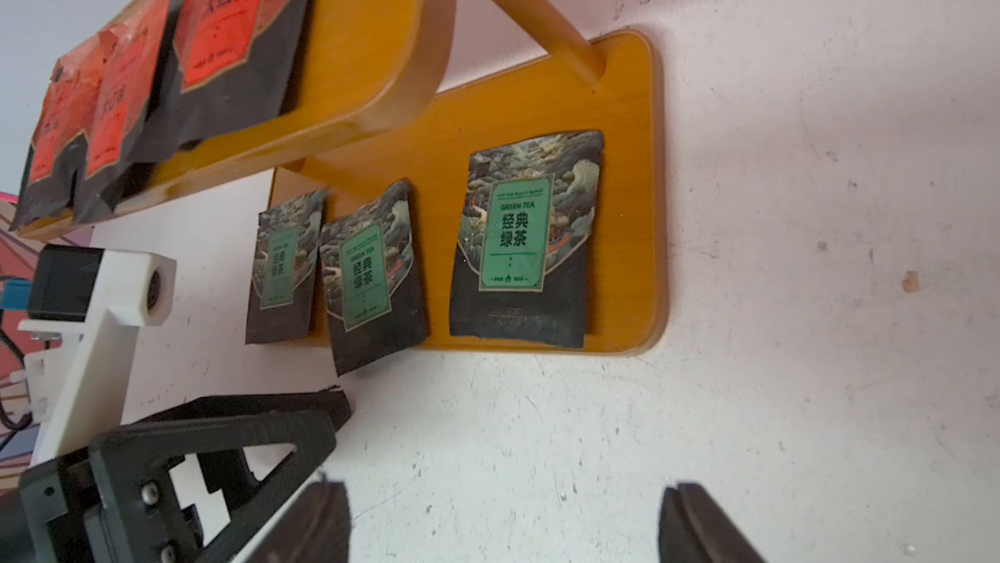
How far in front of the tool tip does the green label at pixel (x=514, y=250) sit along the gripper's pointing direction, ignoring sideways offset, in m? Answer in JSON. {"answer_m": 0.15}
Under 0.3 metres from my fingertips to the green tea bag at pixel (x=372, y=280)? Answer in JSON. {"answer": true}
